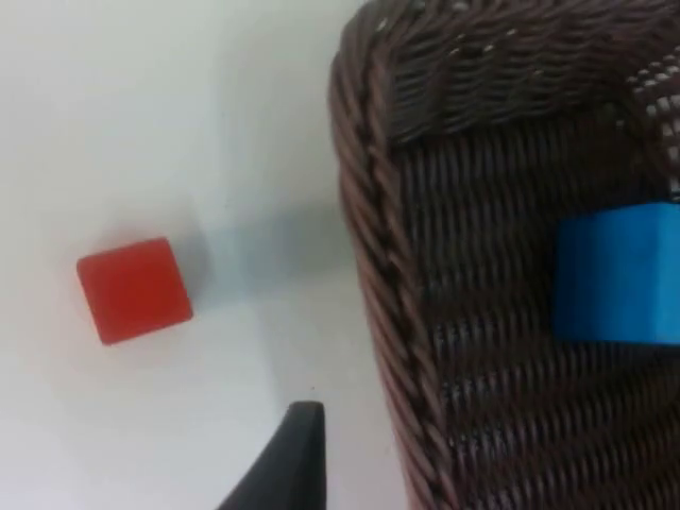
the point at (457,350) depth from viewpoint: 10.6 in
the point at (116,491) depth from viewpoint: 9.3 in
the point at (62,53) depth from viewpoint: 9.3 in
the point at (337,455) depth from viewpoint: 10.3 in
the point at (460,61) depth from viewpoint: 9.0 in
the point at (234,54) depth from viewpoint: 10.1 in
